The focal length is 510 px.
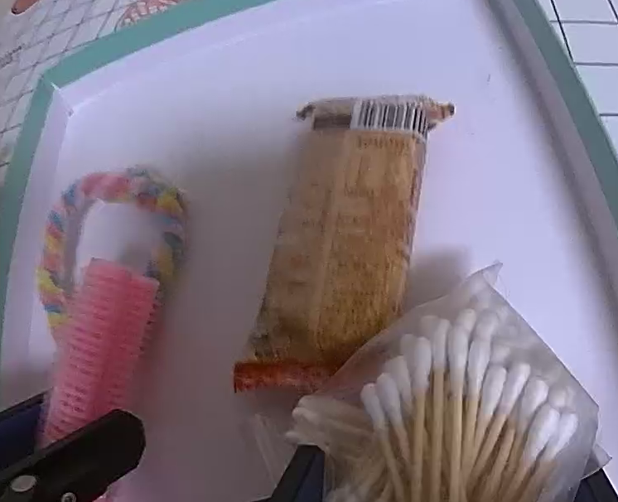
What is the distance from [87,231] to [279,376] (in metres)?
0.123

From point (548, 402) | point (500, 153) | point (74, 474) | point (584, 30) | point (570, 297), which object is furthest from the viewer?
point (584, 30)

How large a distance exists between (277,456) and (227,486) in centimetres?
2.4

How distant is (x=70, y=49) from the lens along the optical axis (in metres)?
0.298

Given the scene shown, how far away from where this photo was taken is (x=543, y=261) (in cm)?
14.6

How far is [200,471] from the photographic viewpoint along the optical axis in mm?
150

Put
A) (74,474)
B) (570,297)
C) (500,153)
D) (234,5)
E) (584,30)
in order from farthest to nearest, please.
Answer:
(234,5)
(584,30)
(500,153)
(570,297)
(74,474)

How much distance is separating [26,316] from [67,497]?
11.4cm

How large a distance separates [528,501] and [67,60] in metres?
0.269

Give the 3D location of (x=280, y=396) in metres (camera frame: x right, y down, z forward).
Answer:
(-0.010, 0.043, 0.151)

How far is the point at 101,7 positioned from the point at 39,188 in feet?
0.548

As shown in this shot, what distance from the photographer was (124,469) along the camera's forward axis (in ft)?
0.439

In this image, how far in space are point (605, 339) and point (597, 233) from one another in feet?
0.113

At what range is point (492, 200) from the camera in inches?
6.31

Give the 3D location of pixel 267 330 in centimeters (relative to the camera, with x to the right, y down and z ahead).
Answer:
(-1.2, 2.2, 14.4)

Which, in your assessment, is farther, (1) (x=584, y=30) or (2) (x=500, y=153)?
(1) (x=584, y=30)

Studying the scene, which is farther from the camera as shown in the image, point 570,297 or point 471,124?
point 471,124

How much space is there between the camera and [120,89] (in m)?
0.247

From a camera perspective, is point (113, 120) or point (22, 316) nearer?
point (22, 316)

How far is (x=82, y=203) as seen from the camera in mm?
201

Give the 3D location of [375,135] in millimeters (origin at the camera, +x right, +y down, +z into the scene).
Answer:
(19, -35, 152)

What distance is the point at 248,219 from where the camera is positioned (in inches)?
7.22

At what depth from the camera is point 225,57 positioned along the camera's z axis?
0.230 m
